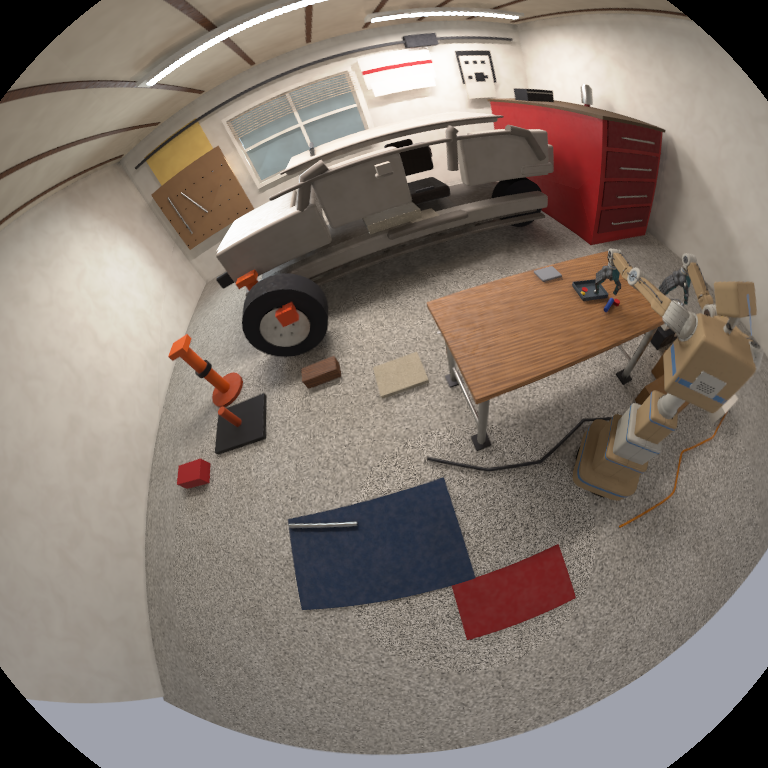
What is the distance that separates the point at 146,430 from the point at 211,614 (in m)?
2.71

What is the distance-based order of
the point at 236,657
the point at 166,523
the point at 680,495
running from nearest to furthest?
1. the point at 680,495
2. the point at 236,657
3. the point at 166,523

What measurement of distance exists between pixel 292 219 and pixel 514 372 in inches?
101.20

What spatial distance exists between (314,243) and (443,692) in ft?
13.77

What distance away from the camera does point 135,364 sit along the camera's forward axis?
3206mm

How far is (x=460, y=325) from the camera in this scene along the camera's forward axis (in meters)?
1.66

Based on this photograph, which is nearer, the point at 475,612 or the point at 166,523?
the point at 475,612

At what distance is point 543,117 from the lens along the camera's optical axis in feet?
7.62

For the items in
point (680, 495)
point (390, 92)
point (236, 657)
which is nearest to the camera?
point (680, 495)

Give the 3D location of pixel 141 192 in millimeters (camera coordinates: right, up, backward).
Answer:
(-4997, 3946, -3449)

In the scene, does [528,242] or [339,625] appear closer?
[339,625]

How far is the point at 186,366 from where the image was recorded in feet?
12.95

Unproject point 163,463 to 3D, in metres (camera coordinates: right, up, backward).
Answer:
(-2.947, -1.063, -2.953)

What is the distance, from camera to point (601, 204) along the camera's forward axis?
8.076 feet

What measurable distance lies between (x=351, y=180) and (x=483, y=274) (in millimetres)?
1857

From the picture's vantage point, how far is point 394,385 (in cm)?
257.2

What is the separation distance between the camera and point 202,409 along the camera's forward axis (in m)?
3.25

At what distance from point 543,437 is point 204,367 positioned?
11.286ft

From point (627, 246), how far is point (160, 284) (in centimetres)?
795.2

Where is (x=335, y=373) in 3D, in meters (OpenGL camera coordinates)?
(-0.477, 0.103, -2.802)

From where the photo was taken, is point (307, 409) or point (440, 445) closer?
point (440, 445)

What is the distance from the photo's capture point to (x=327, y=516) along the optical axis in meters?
2.10

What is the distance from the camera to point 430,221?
287.7 centimetres
